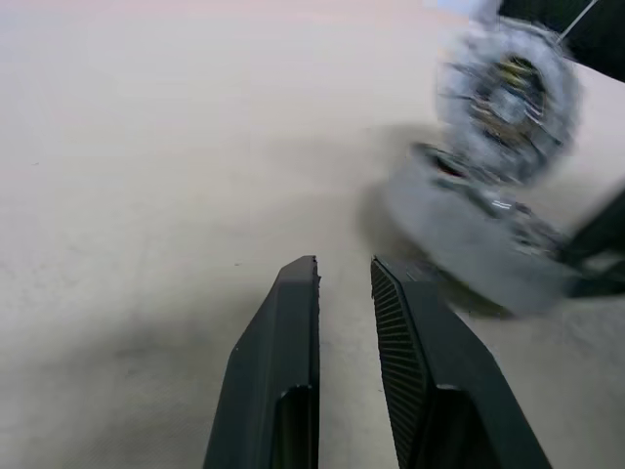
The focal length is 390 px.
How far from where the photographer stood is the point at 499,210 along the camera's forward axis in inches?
6.09

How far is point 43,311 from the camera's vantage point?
5.34 inches

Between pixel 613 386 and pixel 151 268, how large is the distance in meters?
0.194

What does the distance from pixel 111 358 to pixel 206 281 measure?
0.144ft

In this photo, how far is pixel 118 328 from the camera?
0.443 ft

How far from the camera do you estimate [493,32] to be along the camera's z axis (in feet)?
0.551

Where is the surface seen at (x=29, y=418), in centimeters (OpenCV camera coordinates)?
(-8.2, 5.2, 11.0)

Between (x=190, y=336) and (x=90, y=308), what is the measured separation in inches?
1.55

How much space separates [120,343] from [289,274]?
3.28 inches

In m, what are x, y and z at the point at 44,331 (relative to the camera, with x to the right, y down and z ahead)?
(-0.091, 0.032, 0.130)

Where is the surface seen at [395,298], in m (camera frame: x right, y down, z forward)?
(0.017, 0.012, 0.075)

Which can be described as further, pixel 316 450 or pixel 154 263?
pixel 154 263

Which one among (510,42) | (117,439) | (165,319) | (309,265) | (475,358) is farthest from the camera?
(510,42)

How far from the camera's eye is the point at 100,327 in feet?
0.440

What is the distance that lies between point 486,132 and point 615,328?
0.110 metres

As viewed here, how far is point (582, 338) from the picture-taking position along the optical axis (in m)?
0.169

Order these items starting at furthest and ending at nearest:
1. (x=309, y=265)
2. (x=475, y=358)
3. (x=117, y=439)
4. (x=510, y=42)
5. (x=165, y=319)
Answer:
1. (x=510, y=42)
2. (x=165, y=319)
3. (x=117, y=439)
4. (x=309, y=265)
5. (x=475, y=358)

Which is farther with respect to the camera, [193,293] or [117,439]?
[193,293]

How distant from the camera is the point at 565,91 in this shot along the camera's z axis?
6.43 inches

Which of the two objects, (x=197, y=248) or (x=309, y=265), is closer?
(x=309, y=265)

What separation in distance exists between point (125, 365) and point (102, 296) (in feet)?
0.107

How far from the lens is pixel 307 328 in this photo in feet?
0.215

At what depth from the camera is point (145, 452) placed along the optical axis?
10.8 cm
